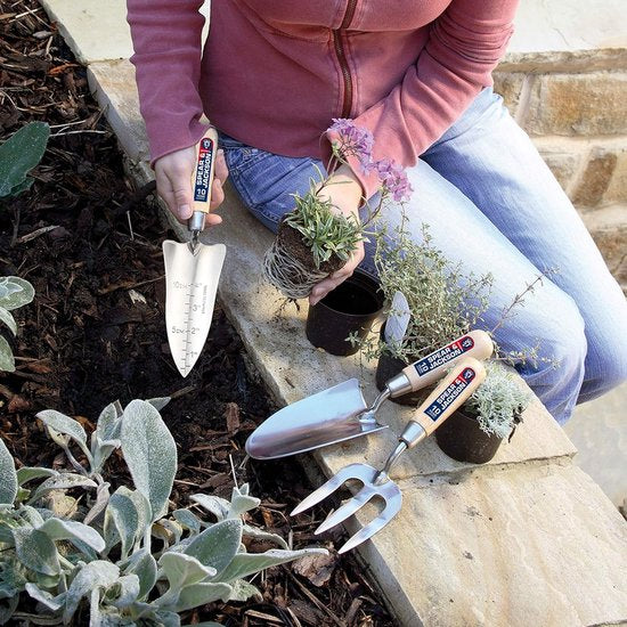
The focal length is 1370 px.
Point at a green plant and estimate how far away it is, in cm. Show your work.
Location: (425, 293)
Edge pixels: (401, 219), (444, 343)
Size in pixels = √((444 - 401)² + (343 - 219)²) = 131 px
Actual size ≈ 14.9 cm
Distance = focal length · actual size / size in pixels = 1370 · 14.9 / 131 = 155.8 cm
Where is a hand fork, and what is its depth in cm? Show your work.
Location: (407, 439)
Edge pixels: (320, 532), (480, 364)
Size in pixels = √((480 - 320)² + (532 - 364)²) = 232 px
Actual size ≈ 24.6 cm
Distance = focal length · actual size / size in pixels = 1370 · 24.6 / 232 = 145.3 cm
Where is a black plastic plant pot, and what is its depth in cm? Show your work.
Location: (344, 315)
Edge pixels: (316, 347), (375, 281)
Size in pixels = √((375 - 316)² + (347 - 281)²) = 89 px
Actual size ≈ 10.4 cm
Distance = focal length · actual size / size in pixels = 1370 · 10.4 / 89 = 160.1 cm
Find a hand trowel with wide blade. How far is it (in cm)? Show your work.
Location: (193, 269)
Edge pixels: (181, 374), (211, 128)
Size in pixels = √((211 - 181)² + (374 - 128)²) = 248 px
Actual size ≈ 28.5 cm
Distance = focal length · actual size / size in pixels = 1370 · 28.5 / 248 = 157.4 cm
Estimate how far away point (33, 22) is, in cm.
194.3
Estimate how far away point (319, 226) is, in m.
1.486
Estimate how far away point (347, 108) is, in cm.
168.4
